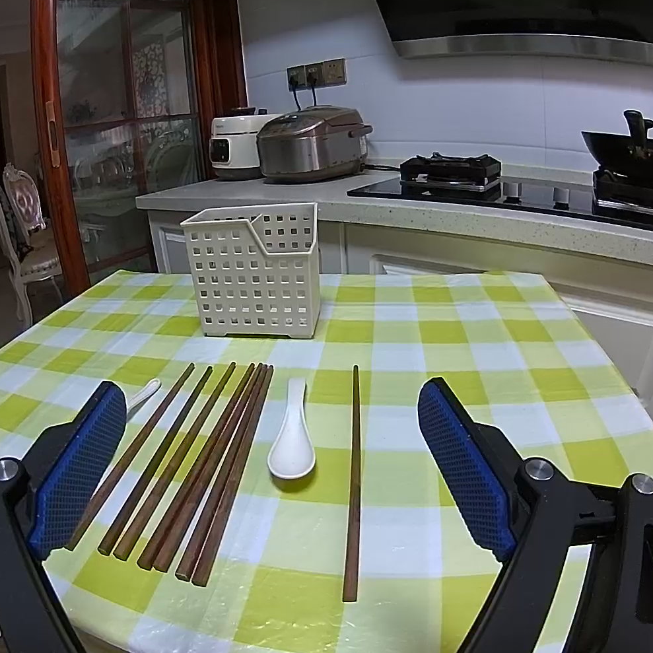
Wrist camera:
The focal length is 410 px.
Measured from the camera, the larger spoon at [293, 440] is 11 inches away.
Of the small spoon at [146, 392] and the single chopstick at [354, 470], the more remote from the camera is the small spoon.
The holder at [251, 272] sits 18 inches from the camera.
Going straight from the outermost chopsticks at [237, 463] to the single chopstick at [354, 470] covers 4 inches.
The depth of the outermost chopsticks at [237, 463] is 12 inches.
